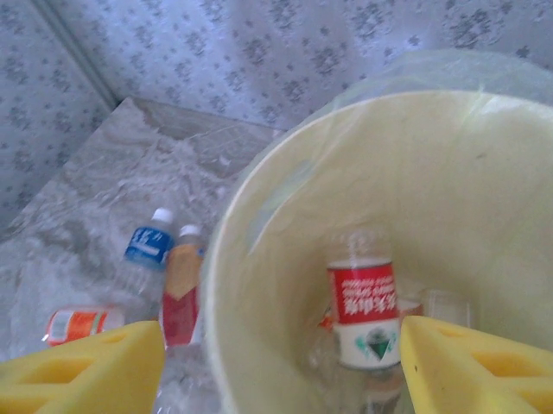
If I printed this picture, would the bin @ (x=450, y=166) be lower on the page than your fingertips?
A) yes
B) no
B
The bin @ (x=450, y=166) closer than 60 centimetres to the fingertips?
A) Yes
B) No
A
